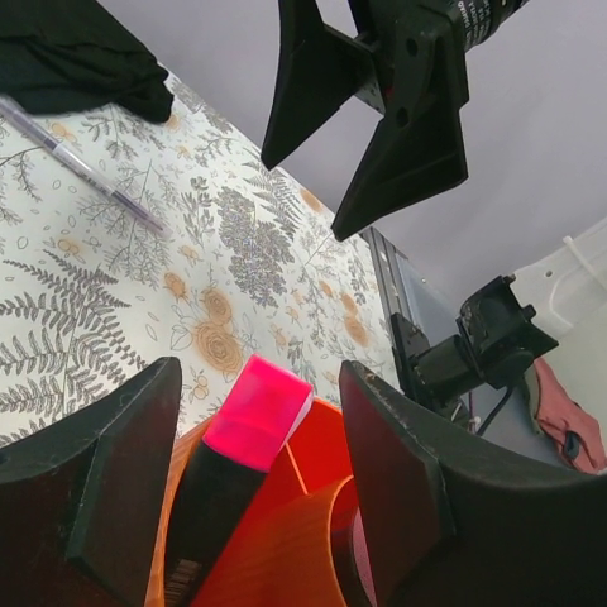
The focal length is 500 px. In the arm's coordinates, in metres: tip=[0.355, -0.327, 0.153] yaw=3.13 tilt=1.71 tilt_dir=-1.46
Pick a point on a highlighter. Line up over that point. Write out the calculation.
Highlighter: at (268, 401)
Going straight down, the gripper lands at: (222, 396)
Error right in the image: about 0.014 m
Error up in the image: about 0.001 m
Image right, in the arm's axes = (cos(yaw), sin(yaw)) = (cos(3.13), sin(3.13)) = (-1.000, 0.012)
Image up, in the arm's axes = (-sin(yaw), cos(yaw)) = (-0.012, -1.000)
Move = error right * image right + error up * image up = 0.014 * (-1.000, 0.012) + 0.001 * (-0.012, -1.000) = (-0.014, -0.001) m
New position = tip + move = (0.355, -0.327) + (-0.014, -0.001) = (0.341, -0.328) m
Length of the move = sqrt((-0.014)^2 + (-0.001)^2) = 0.014 m
Lined up already (within 0.02 m)? 0.014 < 0.02, so yes
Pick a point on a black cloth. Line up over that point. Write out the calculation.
Black cloth: at (58, 56)
Going straight down, the gripper lands at: (222, 396)
Error right in the image: about -0.133 m
Error up in the image: about 0.322 m
Image right, in the arm's axes = (cos(yaw), sin(yaw)) = (cos(3.13), sin(3.13)) = (-1.000, 0.012)
Image up, in the arm's axes = (-sin(yaw), cos(yaw)) = (-0.012, -1.000)
Move = error right * image right + error up * image up = -0.133 * (-1.000, 0.012) + 0.322 * (-0.012, -1.000) = (0.129, -0.324) m
New position = tip + move = (0.355, -0.327) + (0.129, -0.324) = (0.484, -0.651) m
Length of the move = sqrt(0.129^2 + (-0.324)^2) = 0.349 m
Lined up already (within 0.02 m)? 0.349 >= 0.02, so no
